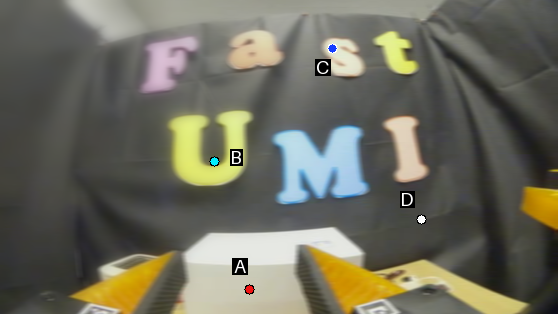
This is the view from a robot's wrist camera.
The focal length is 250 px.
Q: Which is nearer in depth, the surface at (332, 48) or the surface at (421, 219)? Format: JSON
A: {"value": "surface at (421, 219)"}
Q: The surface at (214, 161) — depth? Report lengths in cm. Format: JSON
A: {"value_cm": 94.9}
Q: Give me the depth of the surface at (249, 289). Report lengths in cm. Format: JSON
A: {"value_cm": 49.4}
